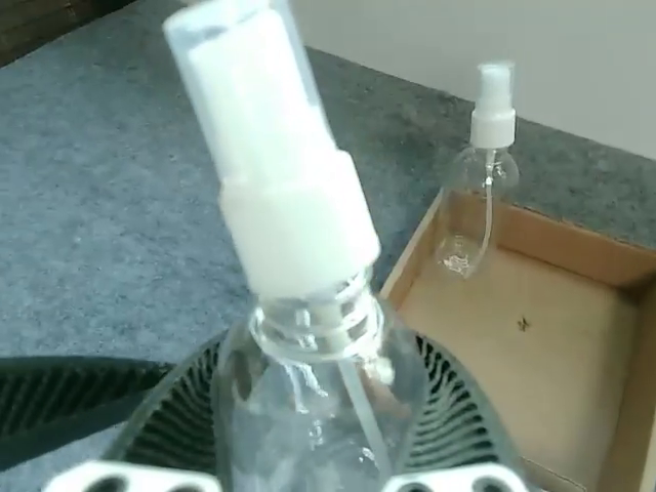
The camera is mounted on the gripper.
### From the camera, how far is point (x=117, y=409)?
Looks like 113 millimetres.

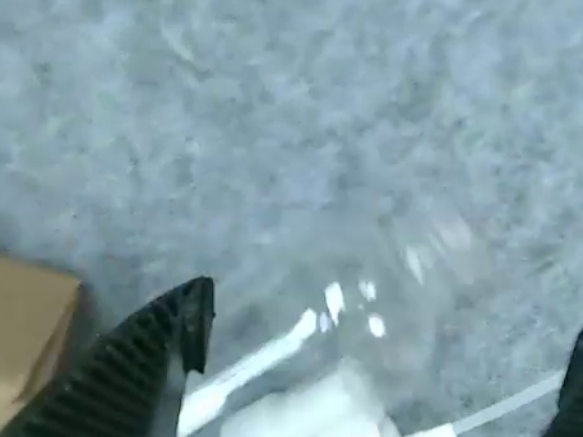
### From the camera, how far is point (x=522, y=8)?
Looks like 123 millimetres.

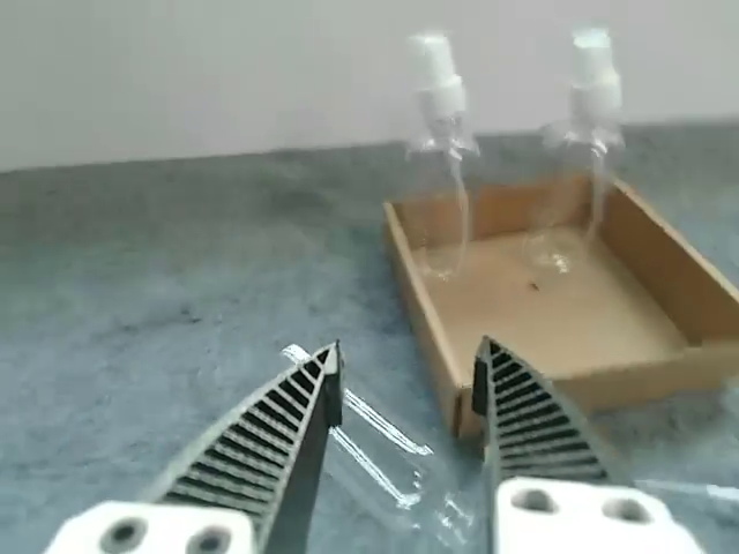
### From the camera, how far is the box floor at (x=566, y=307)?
Looks like 308 millimetres.

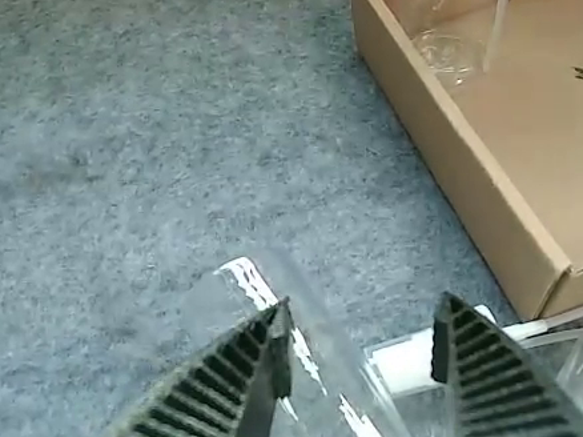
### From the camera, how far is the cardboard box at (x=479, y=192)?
Looks like 198 millimetres.

